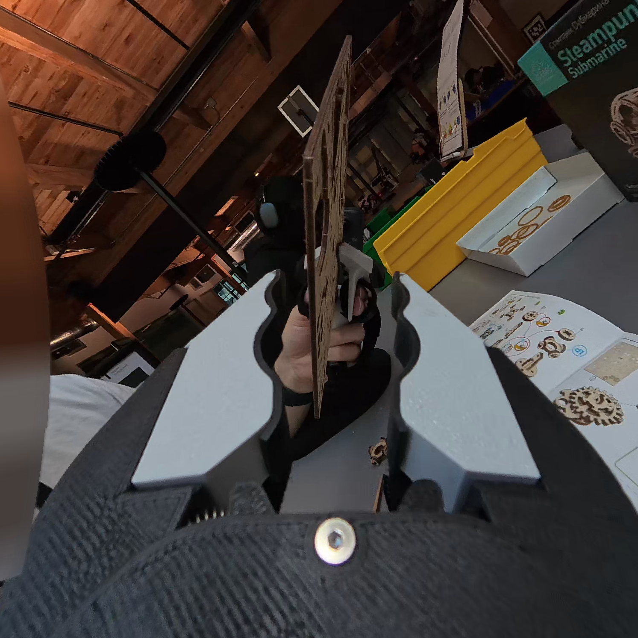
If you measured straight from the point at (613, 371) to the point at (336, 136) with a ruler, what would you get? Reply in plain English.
Somewhere around 8.1 inches.

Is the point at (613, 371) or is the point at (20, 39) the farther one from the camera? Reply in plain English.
The point at (20, 39) is the more distant one.

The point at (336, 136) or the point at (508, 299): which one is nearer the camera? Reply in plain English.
The point at (336, 136) is closer to the camera.

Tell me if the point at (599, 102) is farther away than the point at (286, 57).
No

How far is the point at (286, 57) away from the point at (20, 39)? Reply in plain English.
~124.8 inches

